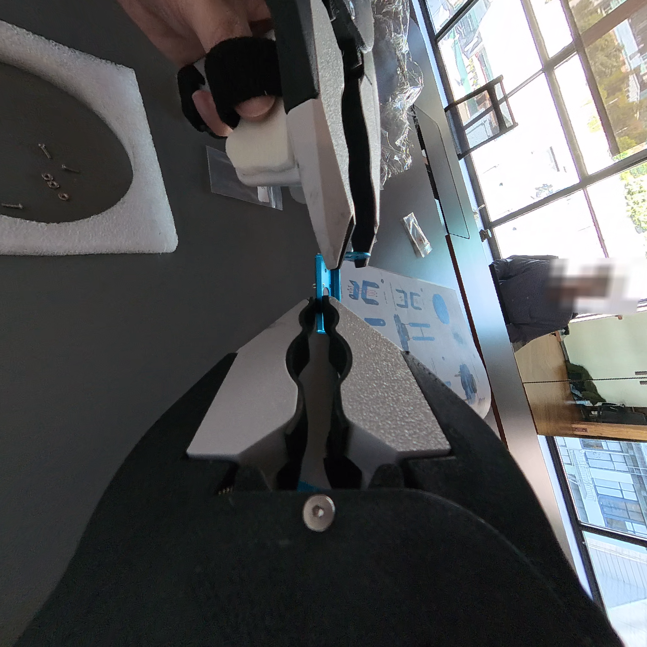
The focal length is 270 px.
pixel x=552, y=409 camera range (feet): 8.7
closer: pixel x=444, y=158 or pixel x=603, y=559: pixel x=444, y=158
pixel x=451, y=475/pixel x=639, y=494 closer to camera: pixel x=451, y=475
pixel x=501, y=169 range from camera (feet): 9.9
viewer distance to pixel x=102, y=395 (feet): 0.5
pixel x=501, y=169 to pixel x=603, y=559 dist (feet): 13.7
